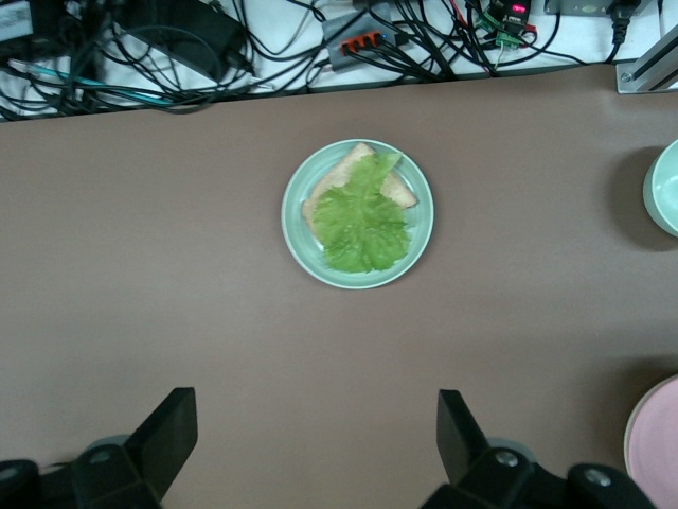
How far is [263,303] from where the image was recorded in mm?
567

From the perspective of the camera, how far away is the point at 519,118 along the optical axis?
0.542 meters

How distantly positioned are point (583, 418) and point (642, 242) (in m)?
0.233

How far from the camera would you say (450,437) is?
13.0cm

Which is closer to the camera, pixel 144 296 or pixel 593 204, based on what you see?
pixel 593 204

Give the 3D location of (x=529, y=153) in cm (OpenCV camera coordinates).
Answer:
(24.6, -13.9, 53.7)

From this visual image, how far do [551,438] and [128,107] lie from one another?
748 mm

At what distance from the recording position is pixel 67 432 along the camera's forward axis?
59.0 cm

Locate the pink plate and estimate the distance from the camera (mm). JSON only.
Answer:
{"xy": [656, 441], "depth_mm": 482}

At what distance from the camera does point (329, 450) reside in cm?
54.3

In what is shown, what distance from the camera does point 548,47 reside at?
54.3cm

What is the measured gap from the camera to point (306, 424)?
548mm

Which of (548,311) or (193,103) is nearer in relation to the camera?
(548,311)

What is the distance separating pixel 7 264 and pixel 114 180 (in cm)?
21.1

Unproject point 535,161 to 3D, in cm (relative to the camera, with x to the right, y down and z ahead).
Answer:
(25.3, -12.8, 53.6)

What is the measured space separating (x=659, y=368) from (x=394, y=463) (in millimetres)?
350

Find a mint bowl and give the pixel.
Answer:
[665,187]

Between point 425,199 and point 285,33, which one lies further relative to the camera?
point 285,33

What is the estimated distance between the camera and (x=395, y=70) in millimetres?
559
